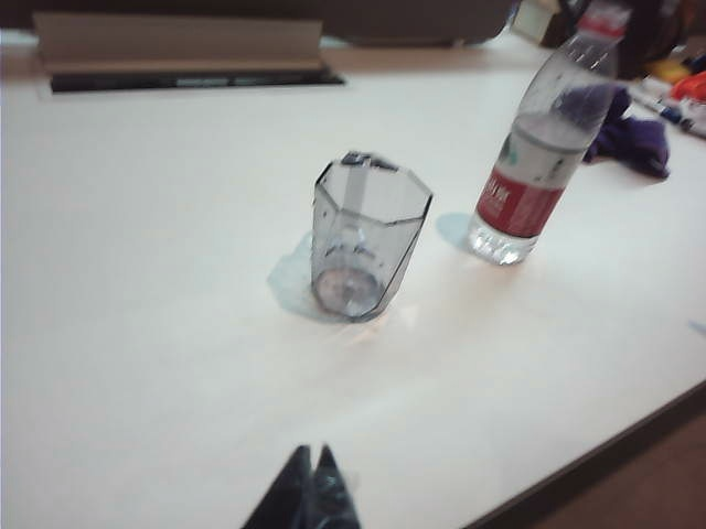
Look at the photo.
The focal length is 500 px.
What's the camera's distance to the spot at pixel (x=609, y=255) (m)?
0.526 meters
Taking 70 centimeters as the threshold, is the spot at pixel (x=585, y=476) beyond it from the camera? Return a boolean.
false
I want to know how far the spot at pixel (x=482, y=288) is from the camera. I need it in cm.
44.5 centimeters
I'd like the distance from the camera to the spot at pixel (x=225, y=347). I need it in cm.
34.4 centimeters
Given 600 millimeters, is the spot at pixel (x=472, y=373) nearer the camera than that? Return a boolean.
true
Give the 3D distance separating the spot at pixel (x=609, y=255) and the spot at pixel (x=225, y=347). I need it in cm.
40.2 centimeters
